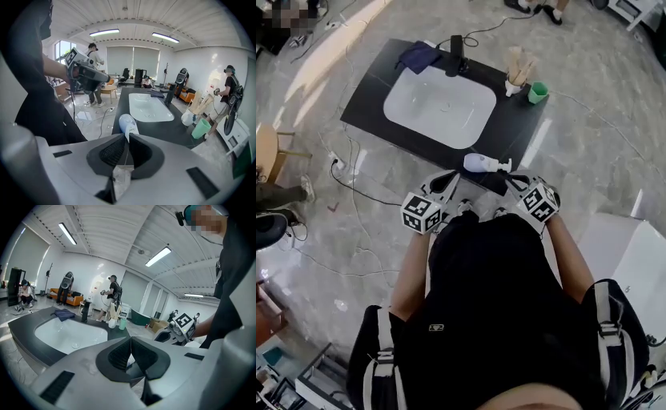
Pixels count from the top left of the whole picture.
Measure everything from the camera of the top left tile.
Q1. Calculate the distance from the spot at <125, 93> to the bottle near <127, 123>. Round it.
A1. ~0.5m

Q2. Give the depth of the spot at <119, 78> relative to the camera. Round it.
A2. ~3.4m

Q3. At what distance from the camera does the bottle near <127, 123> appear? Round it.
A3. ~0.2m

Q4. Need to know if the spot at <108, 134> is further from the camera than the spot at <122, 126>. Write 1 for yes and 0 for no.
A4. 1

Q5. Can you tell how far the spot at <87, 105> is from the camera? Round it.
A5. ~1.7m

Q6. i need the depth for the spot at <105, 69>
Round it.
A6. ~3.6m

